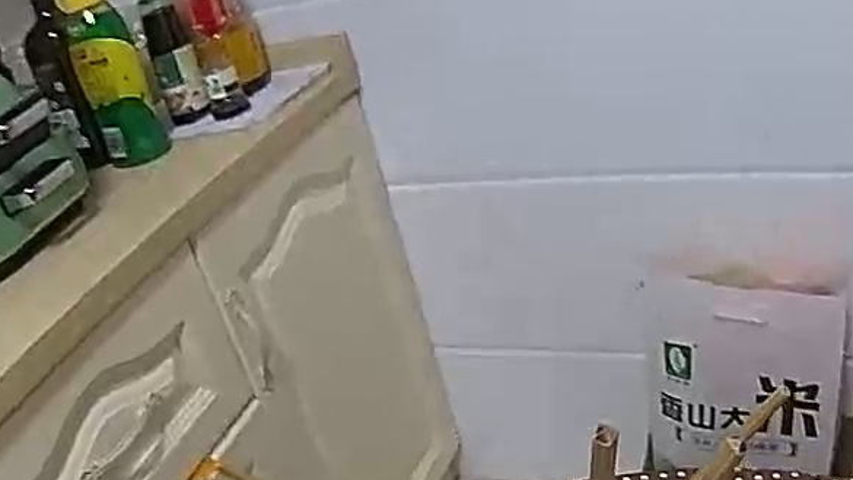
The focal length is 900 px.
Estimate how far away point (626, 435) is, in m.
1.41
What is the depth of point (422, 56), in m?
1.13
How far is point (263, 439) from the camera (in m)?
1.03
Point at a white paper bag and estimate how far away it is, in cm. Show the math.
Location: (728, 345)
Opposite edges: (651, 368), (842, 378)
Size in the image = sqrt((842 - 651)^2 + (378 - 368)^2) = 191 px
Physical size ≈ 24.0 cm
Distance from the camera = focal length * physical size / size in the image = 900 * 24.0 / 191 = 113.1 cm
